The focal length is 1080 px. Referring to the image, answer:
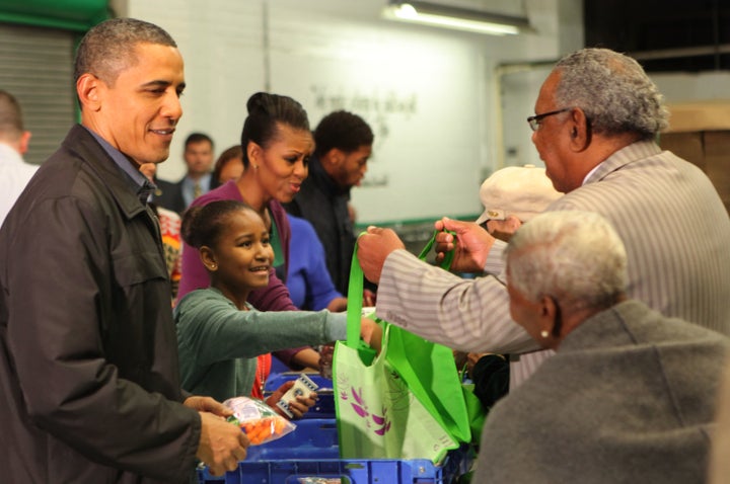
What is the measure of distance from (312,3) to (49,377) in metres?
7.78

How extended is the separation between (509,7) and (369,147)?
7694mm

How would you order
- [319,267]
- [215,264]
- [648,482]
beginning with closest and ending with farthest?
[648,482]
[215,264]
[319,267]

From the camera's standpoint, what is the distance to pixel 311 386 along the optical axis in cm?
280

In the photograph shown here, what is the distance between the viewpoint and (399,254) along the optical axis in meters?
2.38

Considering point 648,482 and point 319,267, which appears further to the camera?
point 319,267

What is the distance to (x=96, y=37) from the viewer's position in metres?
2.19

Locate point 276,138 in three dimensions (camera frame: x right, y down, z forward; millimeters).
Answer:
(-301, -352, 3672)

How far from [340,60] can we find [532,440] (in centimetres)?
827

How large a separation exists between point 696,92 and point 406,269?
1083 centimetres

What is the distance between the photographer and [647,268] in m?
2.06

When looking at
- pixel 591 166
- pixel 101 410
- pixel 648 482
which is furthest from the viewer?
pixel 591 166

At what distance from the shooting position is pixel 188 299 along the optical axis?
9.54 feet

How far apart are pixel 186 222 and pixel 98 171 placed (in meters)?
1.21

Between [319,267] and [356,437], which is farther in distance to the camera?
[319,267]

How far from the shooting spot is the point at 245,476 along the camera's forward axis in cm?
240

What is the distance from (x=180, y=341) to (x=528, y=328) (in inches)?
48.0

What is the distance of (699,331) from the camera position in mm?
1715

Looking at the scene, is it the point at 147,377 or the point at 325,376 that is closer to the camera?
the point at 147,377

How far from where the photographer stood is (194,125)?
8.02m

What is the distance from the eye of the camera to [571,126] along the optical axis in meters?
2.28

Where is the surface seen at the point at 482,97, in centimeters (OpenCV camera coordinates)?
(130, -160, 1202)

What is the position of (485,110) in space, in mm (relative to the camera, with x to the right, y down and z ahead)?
(1341, -1465, 12094)
